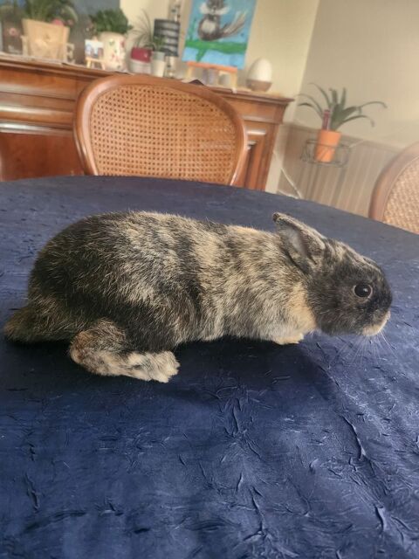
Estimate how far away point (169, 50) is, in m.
1.666
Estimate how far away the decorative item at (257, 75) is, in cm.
189.9
